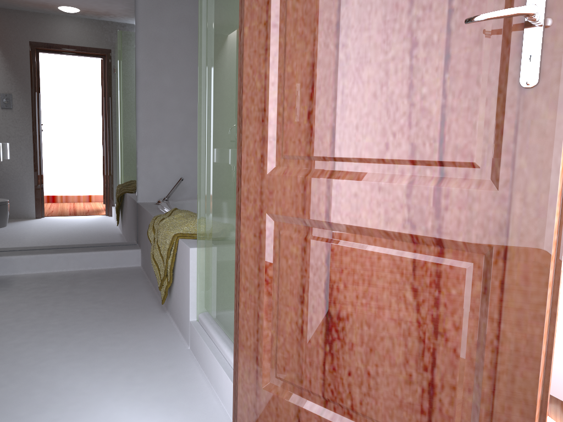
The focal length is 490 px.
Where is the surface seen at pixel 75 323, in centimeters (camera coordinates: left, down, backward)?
(102, 56, -241)

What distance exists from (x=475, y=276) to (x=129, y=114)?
3.22 metres

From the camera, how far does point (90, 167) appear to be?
11.6 feet

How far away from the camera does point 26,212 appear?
3.40 meters

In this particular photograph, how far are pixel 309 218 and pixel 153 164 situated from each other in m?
2.89

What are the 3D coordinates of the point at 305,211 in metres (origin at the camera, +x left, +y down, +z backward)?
(-0.05, 0.00, -1.04)

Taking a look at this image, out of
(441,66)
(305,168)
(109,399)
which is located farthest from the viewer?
(109,399)

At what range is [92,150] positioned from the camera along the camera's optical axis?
138 inches

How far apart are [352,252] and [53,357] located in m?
1.60

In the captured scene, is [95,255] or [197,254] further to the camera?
[95,255]

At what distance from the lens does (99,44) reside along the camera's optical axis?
3.44 meters

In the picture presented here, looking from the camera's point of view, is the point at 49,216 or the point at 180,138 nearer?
the point at 49,216

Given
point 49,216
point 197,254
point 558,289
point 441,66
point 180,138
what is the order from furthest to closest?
1. point 180,138
2. point 49,216
3. point 197,254
4. point 441,66
5. point 558,289

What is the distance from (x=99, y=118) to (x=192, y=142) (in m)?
0.70

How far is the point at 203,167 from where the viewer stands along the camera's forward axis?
2.05 m

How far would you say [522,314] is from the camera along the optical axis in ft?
2.52

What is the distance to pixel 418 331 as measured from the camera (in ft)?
2.93

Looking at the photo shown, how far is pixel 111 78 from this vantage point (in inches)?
138

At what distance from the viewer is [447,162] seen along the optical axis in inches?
32.8

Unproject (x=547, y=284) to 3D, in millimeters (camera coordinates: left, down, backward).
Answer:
(-404, 112, -739)

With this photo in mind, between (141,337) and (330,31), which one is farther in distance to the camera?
(141,337)

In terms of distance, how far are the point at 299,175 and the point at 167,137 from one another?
9.44 feet

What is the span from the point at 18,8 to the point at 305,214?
10.2ft
